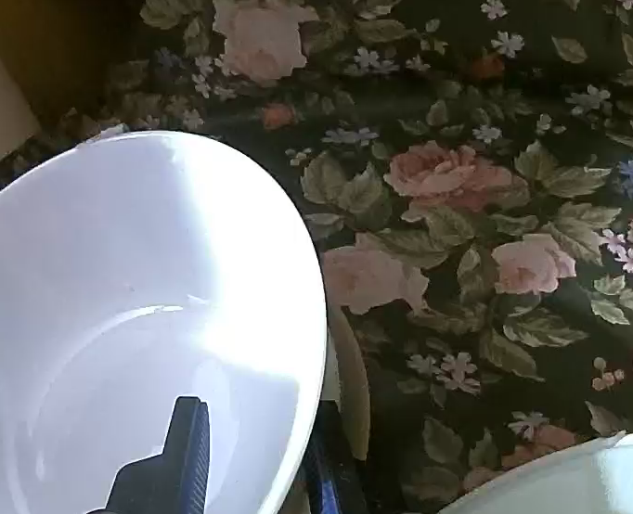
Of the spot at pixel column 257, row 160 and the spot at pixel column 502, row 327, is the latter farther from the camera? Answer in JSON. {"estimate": false}
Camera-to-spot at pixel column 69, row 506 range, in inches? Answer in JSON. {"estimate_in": 5.7}
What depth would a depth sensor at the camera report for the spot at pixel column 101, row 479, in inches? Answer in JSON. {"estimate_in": 5.8}
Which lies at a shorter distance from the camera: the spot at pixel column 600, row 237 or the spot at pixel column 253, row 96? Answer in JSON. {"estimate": "spot at pixel column 600, row 237"}
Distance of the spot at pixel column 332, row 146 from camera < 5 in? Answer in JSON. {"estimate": false}
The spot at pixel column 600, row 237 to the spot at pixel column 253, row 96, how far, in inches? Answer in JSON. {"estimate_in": 8.0}
